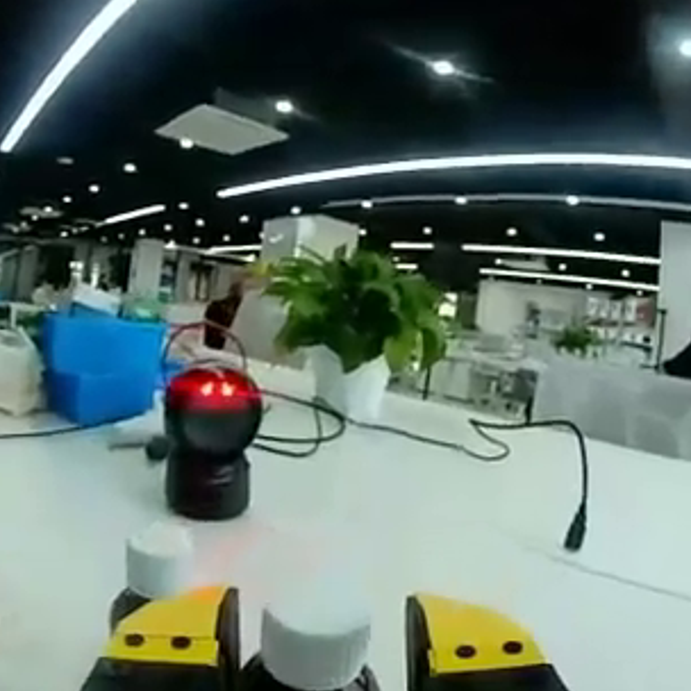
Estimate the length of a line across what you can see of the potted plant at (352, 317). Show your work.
Actual size ≈ 27.7 cm
Edges: (297, 257), (400, 369)
Apparent size = √((400 − 297)² + (369 − 257)²) = 152 px
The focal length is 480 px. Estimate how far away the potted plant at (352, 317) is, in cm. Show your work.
Distance = focal length × actual size / apparent size = 480 × 27.7 / 152 = 87.5 cm
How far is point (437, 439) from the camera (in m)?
0.777
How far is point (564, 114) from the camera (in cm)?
303.3
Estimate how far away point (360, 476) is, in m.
0.573
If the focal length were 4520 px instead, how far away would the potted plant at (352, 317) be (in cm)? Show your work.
Distance = focal length × actual size / apparent size = 4520 × 27.7 / 152 = 823.7 cm
